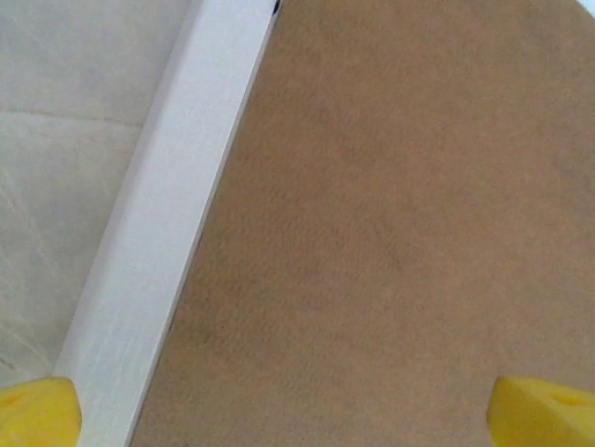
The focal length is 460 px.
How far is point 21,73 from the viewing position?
11.5 cm

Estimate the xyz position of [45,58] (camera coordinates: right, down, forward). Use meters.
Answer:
(-0.067, -0.044, 0.117)

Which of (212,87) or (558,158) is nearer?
(212,87)

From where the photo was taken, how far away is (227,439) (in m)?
0.133

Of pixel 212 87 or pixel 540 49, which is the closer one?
pixel 212 87

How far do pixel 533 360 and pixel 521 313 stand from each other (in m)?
0.023

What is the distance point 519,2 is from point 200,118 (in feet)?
0.485

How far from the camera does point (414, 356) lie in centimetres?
16.7

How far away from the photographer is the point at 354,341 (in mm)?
155

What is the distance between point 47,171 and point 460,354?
0.515 ft

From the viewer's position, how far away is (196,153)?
129mm

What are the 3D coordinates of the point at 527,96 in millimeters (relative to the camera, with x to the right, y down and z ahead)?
(96, -53, 194)

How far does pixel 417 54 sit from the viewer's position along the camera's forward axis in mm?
167

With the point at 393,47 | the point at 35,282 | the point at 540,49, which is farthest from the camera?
the point at 540,49

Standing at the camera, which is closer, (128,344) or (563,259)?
(128,344)

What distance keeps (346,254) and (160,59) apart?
3.32 inches

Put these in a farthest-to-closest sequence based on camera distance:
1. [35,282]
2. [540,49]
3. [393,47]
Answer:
[540,49], [393,47], [35,282]

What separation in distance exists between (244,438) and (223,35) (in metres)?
0.121

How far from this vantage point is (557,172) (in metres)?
0.201

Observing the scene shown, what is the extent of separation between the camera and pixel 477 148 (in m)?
0.181

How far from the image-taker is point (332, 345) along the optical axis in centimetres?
15.1

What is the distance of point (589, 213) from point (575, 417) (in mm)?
167

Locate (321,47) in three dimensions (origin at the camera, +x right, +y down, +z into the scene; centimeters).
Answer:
(0.8, -5.7, 14.8)
